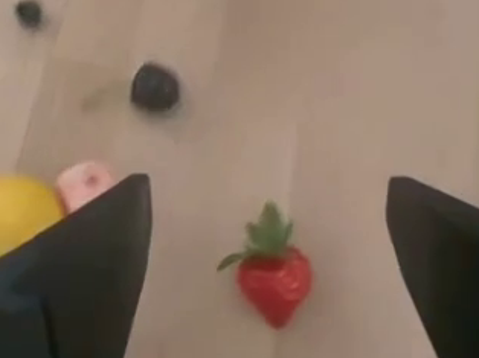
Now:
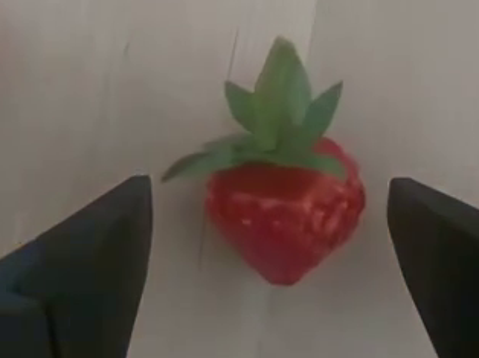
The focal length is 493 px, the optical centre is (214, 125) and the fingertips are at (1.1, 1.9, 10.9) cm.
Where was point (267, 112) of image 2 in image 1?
[263, 235]
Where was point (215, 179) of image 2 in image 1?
[241, 266]
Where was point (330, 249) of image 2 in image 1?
[295, 301]
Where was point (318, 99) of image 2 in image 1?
[285, 228]
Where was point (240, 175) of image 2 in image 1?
[252, 263]
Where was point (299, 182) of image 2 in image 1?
[279, 265]
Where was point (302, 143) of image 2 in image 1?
[280, 248]
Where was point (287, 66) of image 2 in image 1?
[272, 213]
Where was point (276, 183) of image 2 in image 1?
[268, 266]
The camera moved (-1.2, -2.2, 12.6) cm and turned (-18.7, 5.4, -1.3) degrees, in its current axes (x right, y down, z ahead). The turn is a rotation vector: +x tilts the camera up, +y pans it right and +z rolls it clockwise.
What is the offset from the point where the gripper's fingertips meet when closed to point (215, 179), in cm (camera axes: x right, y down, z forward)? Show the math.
Match in image 1: (241, 266)
Lens distortion: small
With the camera's turn undone = (241, 266) rotated by (18.7, -5.4, 1.3) degrees = (193, 101)
Parallax in y = 101 − 179 = -78 px
Pixels from centre = 101 − 125 = -24 px
Depth = (focal length × move down − pixels from centre × move ahead) / parallax = (493 × (-2.2) − (-24) × 12.6) / (-78) = (-1084.6 − (-302.4)) / (-78) = -782.2 / (-78) = 10.0 cm
Right of the camera = (x − centre x) × depth / focal length = (215 − 214) × 10.0 / 493 = 0.0 cm
Down from the camera = (y − centre y) × depth / focal length = (179 − 125) × 10.0 / 493 = 1.1 cm
Offset = (right, down, depth) − fingertips = (0.0, 1.1, 10.0) − (1.1, 1.9, 10.9) = (-1.1, -0.8, -0.9) cm
Would the fingertips close on that exact spot? maybe
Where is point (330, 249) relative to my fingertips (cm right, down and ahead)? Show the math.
Match in image 1: (295, 301)
Lens distortion: small
With the camera's turn undone = (295, 301) rotated by (18.7, -5.4, 1.3) degrees = (242, 133)
Parallax in y = 133 − 249 = -116 px
Pixels from centre = 133 − 125 = 8 px
Depth = (focal length × move down − pixels from centre × move ahead) / parallax = (493 × (-2.2) − 8 × 12.6) / (-116) = (-1084.6 − 100.8) / (-116) = -1185.4 / (-116) = 10.2 cm
Right of the camera = (x − centre x) × depth / focal length = (330 − 214) × 10.2 / 493 = 2.4 cm
Down from the camera = (y − centre y) × depth / focal length = (249 − 125) × 10.2 / 493 = 2.6 cm
Offset = (right, down, depth) − fingertips = (2.4, 2.6, 10.2) − (1.1, 1.9, 10.9) = (1.3, 0.7, -0.7) cm
Would the fingertips close on that exact spot? yes
